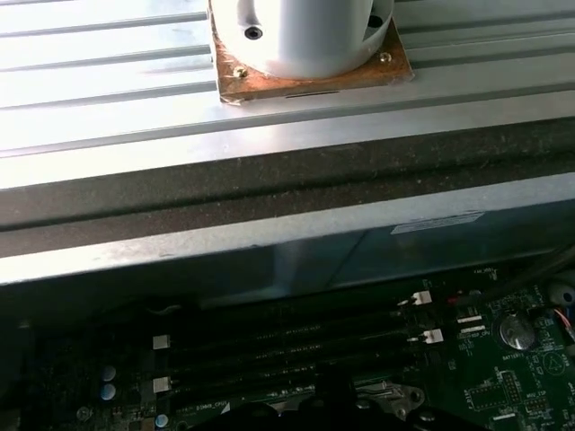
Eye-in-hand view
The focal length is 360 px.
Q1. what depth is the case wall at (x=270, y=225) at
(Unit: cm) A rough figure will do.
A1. It's 7 centimeters away.

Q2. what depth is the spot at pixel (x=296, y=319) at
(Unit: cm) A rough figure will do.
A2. It's 20 centimeters away.

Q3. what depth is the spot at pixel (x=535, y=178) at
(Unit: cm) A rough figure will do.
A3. It's 7 centimeters away.

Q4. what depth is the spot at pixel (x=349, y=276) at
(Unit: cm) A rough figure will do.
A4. It's 18 centimeters away.

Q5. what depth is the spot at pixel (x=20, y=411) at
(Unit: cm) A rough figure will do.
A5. It's 17 centimeters away.

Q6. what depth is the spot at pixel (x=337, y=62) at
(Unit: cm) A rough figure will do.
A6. It's 27 centimeters away.

